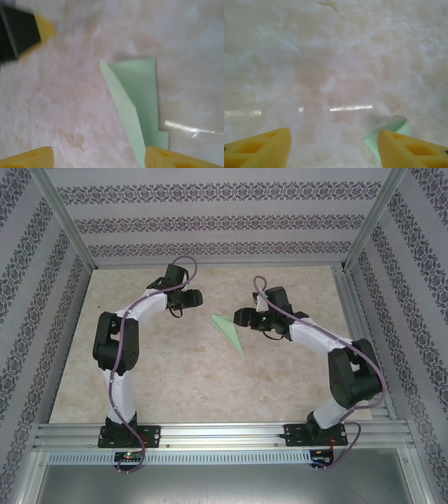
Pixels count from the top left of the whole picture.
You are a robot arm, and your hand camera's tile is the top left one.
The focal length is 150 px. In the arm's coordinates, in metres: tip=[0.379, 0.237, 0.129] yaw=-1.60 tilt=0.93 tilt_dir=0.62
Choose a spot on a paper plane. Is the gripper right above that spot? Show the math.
Paper plane: at (138, 102)
Going straight down, the gripper lands at: (162, 143)
Gap right in the image ~ -0.028 m
Gap up in the image ~ 0.054 m
Image right, in the arm's axes = (cos(yaw), sin(yaw)) = (cos(-1.60), sin(-1.60)) = (-0.029, -1.000)
Image up, in the arm's axes = (-sin(yaw), cos(yaw)) = (1.000, -0.029)
Move = gap right * image right + gap up * image up = -0.028 * (-0.029, -1.000) + 0.054 * (1.000, -0.029) = (0.055, 0.026) m
Goal = tip + move = (0.379, 0.237) + (0.055, 0.026) = (0.434, 0.263) m
Length of the move = sqrt(0.055**2 + 0.026**2) = 0.061 m
Lined up (within 0.02 m)? 0.061 >= 0.02, so no
